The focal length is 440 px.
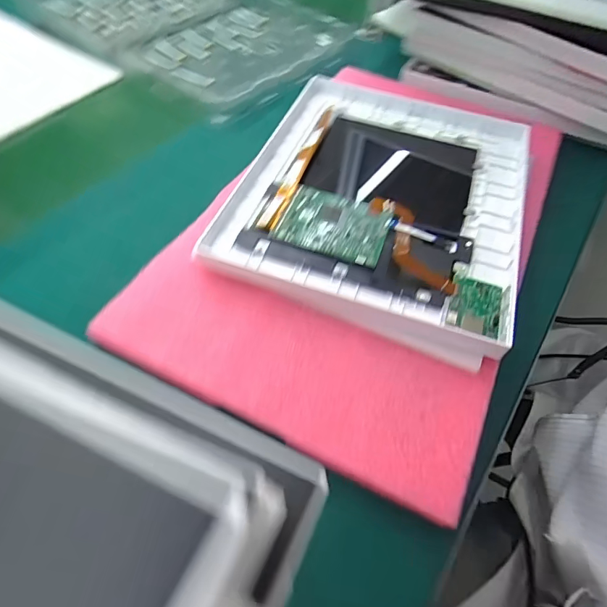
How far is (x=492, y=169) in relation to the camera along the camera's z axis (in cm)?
45.8

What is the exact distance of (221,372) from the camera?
0.315 meters

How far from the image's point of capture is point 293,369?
32.3 cm

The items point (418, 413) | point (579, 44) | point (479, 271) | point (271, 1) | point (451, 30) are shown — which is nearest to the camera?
point (418, 413)

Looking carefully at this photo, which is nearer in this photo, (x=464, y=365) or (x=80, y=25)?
(x=464, y=365)

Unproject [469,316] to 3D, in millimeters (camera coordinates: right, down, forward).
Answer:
(128, 10, 340)

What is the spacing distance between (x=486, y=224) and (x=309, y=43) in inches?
18.18

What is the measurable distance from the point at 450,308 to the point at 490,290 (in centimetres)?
4.1

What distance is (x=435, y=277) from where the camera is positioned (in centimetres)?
35.9

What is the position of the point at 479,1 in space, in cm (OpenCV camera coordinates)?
(19.9, -34.2, 49.6)

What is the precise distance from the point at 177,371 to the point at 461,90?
522mm

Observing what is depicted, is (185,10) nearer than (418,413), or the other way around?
(418,413)

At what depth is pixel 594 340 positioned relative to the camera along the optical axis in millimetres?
617

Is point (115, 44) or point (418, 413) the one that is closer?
point (418, 413)

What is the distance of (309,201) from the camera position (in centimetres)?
39.9

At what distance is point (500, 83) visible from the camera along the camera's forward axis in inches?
21.20

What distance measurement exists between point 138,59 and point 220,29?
0.496 ft

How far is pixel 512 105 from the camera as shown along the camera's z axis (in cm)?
54.1

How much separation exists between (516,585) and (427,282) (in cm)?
30.5

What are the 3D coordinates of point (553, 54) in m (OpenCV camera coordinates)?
(0.292, -0.292, 0.514)

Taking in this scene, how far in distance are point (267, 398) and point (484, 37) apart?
531 mm

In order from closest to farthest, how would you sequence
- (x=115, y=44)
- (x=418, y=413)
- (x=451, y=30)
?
(x=418, y=413)
(x=451, y=30)
(x=115, y=44)

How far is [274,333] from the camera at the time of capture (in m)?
0.334
